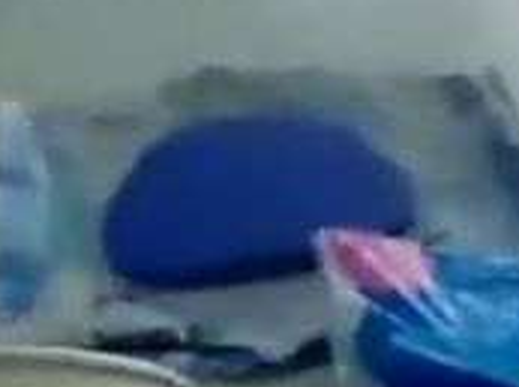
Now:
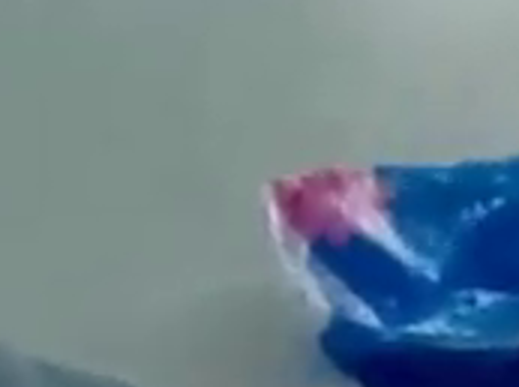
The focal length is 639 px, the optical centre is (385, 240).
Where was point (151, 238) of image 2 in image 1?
[372, 28]
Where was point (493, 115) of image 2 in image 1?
out of view
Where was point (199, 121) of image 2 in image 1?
out of view
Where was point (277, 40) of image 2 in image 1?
out of view
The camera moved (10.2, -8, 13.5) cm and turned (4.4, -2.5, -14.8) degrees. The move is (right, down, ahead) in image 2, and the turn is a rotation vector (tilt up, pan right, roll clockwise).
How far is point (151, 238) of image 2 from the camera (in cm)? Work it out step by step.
Match in image 1: (372, 28)
Lens distortion: too large to triangulate
Estimated depth ≈ 18.4 cm
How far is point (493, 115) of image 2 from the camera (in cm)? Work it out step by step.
Match in image 1: out of view, so can't triangulate
Estimated depth ≈ 26.6 cm
